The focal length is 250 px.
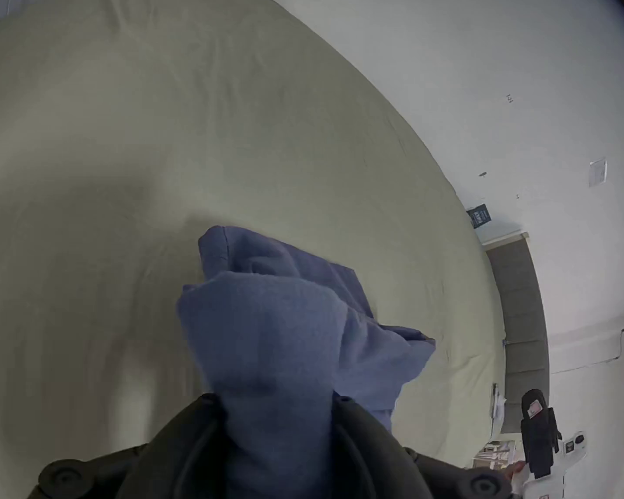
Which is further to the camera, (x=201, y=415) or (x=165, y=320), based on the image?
(x=165, y=320)

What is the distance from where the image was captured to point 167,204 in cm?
13.9

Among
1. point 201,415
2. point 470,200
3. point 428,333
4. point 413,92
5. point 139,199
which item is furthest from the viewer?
point 470,200

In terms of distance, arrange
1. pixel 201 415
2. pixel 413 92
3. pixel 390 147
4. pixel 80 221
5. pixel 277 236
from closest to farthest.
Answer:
1. pixel 201 415
2. pixel 80 221
3. pixel 277 236
4. pixel 390 147
5. pixel 413 92

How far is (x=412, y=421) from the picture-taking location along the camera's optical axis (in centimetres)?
26.1

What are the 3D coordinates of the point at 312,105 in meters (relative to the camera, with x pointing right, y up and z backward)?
(0.007, 0.212, -0.330)

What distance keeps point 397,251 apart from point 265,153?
224 millimetres

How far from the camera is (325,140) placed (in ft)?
1.02

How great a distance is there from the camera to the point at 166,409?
3.77 inches

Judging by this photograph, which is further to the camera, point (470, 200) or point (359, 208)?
point (470, 200)

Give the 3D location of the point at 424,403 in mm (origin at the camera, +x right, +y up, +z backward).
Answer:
(175, -218, -295)

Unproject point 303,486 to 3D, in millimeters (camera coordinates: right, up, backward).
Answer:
(0, -83, -60)

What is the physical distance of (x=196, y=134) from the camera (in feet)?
0.57

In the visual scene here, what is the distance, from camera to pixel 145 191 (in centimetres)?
13.0

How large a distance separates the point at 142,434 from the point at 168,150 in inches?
7.22

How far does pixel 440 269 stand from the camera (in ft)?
1.58

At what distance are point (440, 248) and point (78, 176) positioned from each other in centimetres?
60.2

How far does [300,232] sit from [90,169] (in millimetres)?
168

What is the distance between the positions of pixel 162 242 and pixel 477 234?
1.77 metres

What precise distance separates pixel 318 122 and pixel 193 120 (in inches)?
7.43

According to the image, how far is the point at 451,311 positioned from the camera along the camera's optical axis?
18.46 inches

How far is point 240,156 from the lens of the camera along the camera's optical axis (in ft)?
0.65
